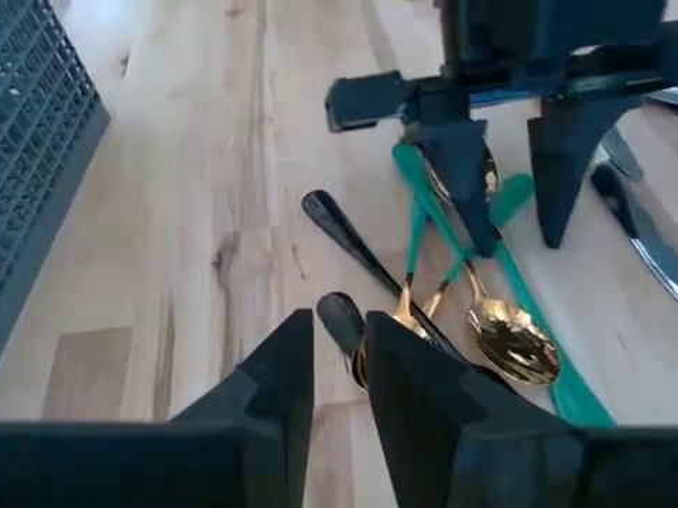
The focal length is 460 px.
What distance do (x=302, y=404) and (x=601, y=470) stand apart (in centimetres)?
4.3

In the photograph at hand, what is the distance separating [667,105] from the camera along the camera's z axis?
31.3 cm

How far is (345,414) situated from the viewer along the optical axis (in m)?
0.213

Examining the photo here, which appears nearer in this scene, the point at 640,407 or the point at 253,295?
the point at 640,407

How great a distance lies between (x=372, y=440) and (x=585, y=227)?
165mm

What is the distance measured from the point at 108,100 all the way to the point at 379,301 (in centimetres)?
29.0

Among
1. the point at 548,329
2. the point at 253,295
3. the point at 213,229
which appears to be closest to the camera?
the point at 548,329

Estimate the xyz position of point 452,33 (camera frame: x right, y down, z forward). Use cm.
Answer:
(5.1, -10.1, 21.4)

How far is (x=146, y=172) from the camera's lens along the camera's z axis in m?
0.315

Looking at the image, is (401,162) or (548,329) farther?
(401,162)

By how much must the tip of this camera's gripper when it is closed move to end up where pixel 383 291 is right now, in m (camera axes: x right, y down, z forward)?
(0.022, 0.002, 0.139)

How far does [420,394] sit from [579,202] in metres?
0.243

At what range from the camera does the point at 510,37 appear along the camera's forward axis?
7.62 inches

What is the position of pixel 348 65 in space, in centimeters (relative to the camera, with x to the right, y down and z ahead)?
(0.6, -15.1, 36.8)

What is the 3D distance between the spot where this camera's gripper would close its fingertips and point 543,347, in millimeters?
144

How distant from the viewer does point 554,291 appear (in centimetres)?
24.3

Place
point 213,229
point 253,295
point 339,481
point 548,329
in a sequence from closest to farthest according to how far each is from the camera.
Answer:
point 339,481 < point 548,329 < point 253,295 < point 213,229

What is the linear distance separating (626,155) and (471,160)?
0.130 m

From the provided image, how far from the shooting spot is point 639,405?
0.685 feet

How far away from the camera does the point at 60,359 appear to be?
0.776 feet

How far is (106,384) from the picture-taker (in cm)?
22.7

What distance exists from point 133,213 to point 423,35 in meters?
0.271

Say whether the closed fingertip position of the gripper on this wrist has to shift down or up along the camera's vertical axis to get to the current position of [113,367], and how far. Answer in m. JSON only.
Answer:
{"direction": "down", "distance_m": 0.042}

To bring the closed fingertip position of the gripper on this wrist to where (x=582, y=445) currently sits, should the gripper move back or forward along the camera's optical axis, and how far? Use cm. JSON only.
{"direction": "back", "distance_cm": 7.0}

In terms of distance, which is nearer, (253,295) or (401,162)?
(253,295)

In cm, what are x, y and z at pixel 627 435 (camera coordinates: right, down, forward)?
(2.3, 1.4, 3.8)

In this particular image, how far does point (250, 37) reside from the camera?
404 millimetres
